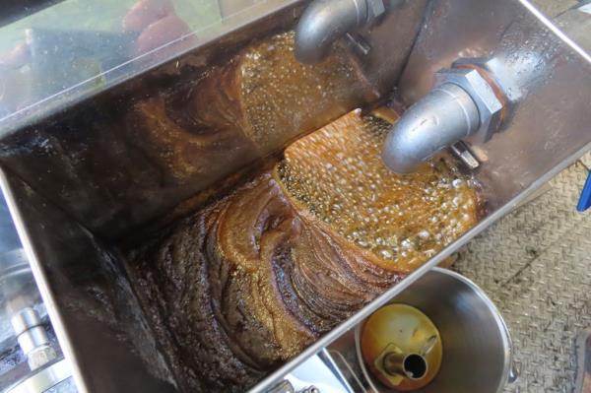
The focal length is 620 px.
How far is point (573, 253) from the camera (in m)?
0.558
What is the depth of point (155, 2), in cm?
47.7
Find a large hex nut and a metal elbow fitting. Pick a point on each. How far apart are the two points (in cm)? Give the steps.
Large hex nut: at (479, 98), depth ≈ 46.0 cm
Metal elbow fitting: at (444, 118), depth ≈ 45.8 cm
Gap in the image plane ≈ 3.0 cm
Depth gap = 46.0 - 45.8 = 0.2 cm
Straight-line distance = √(gap in the image plane² + depth gap²) = √(3.0² + 0.2²) = 3.0 cm
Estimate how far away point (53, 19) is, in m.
0.468
